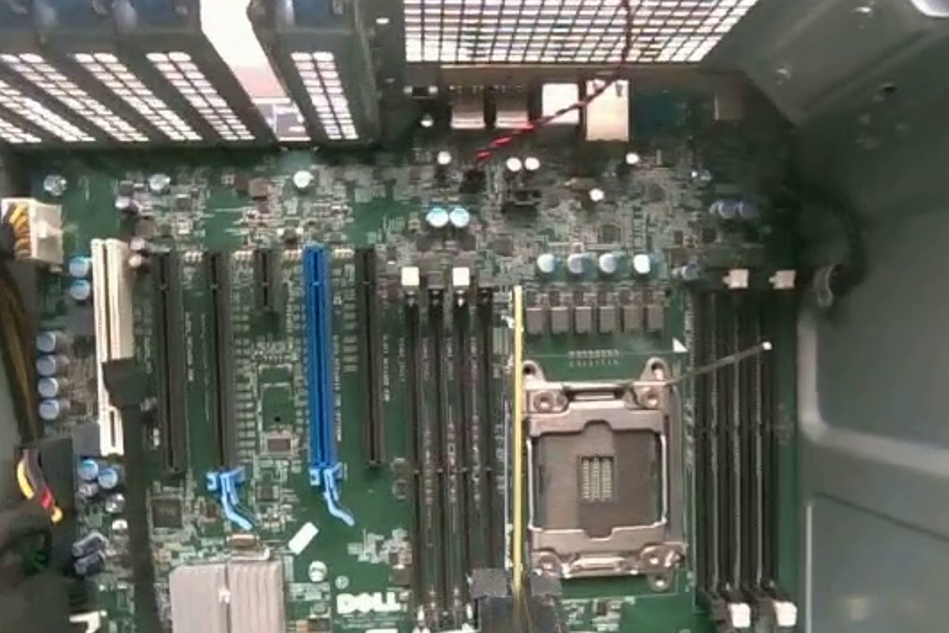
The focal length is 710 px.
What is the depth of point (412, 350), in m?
0.297
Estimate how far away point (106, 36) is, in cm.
18.4
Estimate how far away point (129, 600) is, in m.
0.292
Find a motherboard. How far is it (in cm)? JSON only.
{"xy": [272, 419], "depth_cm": 29.4}
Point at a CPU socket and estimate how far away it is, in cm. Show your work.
Location: (607, 473)
Edge pixels: (602, 382), (607, 574)
Apparent size = sqrt((607 - 602)^2 + (574 - 382)^2) = 192 px
Physical size ≈ 8.3 cm
Distance = focal length * physical size / apparent size = 710 * 8.3 / 192 = 30.7 cm
